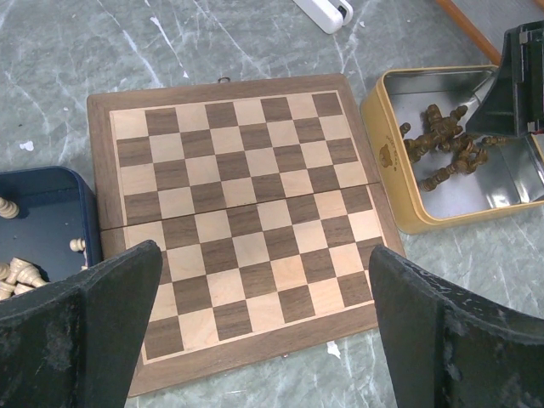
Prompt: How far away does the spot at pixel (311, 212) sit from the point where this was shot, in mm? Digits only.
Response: 377

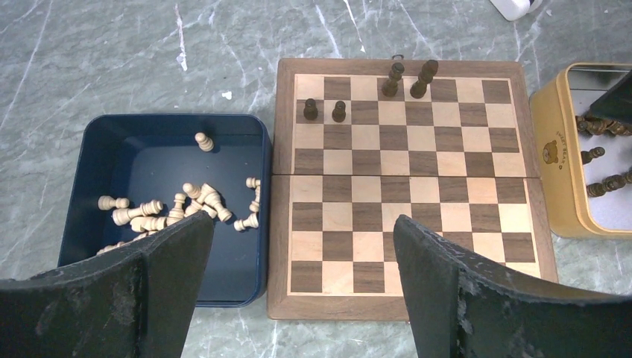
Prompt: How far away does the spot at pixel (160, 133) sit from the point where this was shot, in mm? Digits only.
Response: 365

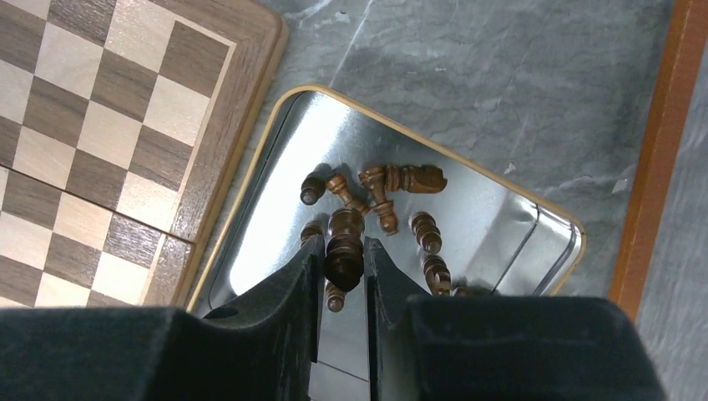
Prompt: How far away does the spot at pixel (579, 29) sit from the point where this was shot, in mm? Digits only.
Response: 219

